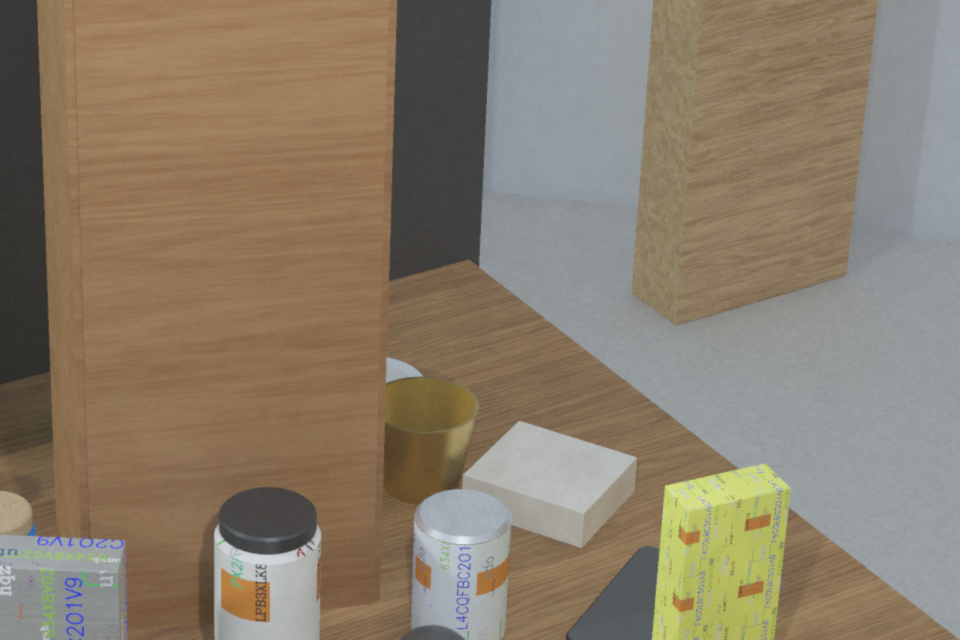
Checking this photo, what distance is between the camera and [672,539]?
216.5 cm

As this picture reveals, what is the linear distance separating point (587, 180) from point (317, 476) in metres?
2.77

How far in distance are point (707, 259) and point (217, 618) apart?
97.98 inches

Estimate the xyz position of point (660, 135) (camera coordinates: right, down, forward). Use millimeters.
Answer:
(279, -285, 4518)

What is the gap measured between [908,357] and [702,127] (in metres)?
0.49

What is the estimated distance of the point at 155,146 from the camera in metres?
2.06

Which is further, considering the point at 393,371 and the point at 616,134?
the point at 616,134

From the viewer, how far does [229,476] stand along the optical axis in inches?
87.22

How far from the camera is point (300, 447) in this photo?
2.22 m

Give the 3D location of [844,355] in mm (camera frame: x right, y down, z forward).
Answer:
(568, 55, 4556)

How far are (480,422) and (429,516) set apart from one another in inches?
13.45

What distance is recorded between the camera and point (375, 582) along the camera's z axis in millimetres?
2302

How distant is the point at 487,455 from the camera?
244.2cm

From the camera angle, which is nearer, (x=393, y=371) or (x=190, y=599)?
(x=190, y=599)

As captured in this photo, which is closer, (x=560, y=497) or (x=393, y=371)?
(x=560, y=497)

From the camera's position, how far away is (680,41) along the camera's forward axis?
4412 millimetres

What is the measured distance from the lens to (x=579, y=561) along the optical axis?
2.37 meters
